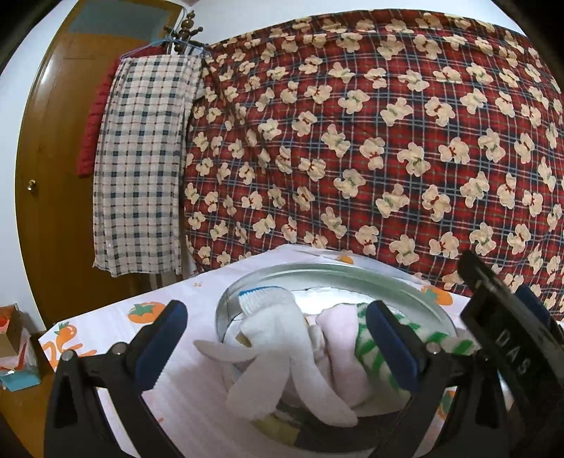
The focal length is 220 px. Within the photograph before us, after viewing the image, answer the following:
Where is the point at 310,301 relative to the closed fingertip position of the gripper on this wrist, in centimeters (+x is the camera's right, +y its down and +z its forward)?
(5.4, 5.8, 19.4)

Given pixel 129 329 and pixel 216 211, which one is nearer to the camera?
pixel 129 329

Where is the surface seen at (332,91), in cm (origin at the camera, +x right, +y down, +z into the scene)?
(14.3, -38.1, 43.7)

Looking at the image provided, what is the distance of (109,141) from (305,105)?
725 mm

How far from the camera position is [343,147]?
17.96 inches

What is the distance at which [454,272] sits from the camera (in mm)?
364

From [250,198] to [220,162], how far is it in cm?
18.5

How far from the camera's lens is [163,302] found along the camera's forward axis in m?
0.294

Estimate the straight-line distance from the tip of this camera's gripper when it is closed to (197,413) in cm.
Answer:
13.5

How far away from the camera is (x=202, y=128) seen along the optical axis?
73.8cm

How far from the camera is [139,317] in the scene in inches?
9.69

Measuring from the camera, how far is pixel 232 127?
694 mm

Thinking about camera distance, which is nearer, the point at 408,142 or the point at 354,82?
the point at 408,142

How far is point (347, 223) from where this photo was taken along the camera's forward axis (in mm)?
505

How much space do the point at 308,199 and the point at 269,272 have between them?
0.307m

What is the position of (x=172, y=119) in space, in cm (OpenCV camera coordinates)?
(-41.0, -48.4, 68.3)

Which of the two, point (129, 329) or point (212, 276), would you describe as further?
point (212, 276)

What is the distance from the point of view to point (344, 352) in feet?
0.571

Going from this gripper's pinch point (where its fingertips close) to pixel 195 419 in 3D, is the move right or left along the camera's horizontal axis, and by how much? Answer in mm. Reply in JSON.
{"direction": "left", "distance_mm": 69}

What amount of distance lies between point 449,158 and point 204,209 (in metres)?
0.791

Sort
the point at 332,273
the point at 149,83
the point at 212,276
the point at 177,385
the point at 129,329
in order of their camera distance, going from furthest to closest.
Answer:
the point at 149,83 → the point at 212,276 → the point at 332,273 → the point at 129,329 → the point at 177,385

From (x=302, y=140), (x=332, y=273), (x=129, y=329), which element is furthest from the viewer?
(x=302, y=140)

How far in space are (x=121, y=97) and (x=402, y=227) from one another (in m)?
1.054

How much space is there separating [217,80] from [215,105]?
4.30 inches

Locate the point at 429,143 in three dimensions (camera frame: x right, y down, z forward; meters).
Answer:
(0.326, -0.208, 0.335)

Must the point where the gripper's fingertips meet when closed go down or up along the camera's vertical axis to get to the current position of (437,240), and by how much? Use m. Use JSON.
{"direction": "up", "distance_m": 0.036}

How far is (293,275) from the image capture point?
331 mm
